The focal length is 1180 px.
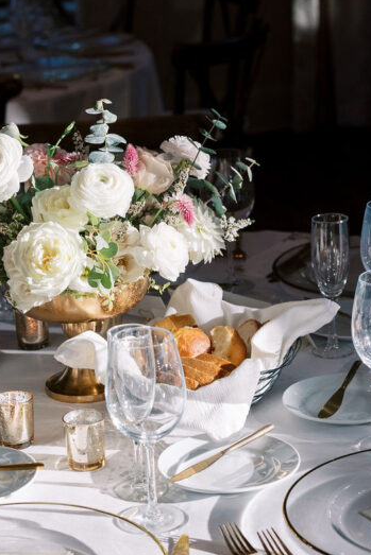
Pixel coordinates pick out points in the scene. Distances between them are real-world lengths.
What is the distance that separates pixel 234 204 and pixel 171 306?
0.88 feet

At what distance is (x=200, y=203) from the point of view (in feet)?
5.04

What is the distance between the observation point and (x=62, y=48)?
386cm

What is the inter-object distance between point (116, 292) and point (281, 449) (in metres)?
0.30

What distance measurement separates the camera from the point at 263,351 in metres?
1.41

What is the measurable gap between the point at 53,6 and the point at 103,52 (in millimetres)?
440

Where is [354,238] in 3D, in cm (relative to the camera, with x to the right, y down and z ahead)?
(31, -7, 217)

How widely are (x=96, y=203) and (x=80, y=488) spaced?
326 mm

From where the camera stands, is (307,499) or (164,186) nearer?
(307,499)

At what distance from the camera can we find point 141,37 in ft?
19.2

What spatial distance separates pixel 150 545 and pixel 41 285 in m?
0.36

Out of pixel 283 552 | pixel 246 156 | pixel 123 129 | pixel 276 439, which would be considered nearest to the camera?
pixel 283 552

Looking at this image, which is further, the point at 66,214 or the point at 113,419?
the point at 66,214

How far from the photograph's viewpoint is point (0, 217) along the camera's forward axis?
1.46 m

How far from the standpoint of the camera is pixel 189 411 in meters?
1.30

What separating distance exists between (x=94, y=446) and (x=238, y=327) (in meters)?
0.28

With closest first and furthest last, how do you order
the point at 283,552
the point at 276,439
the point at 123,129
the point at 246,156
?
the point at 283,552
the point at 276,439
the point at 246,156
the point at 123,129

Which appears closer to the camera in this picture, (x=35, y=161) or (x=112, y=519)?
(x=112, y=519)

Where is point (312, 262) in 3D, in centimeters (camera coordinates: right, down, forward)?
(17, -2, 162)

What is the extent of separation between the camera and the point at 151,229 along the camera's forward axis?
4.66 feet

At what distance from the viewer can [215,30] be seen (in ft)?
20.0

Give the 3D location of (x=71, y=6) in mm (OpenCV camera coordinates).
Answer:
(-631, -1503, 6534)

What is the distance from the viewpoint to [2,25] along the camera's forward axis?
433 cm
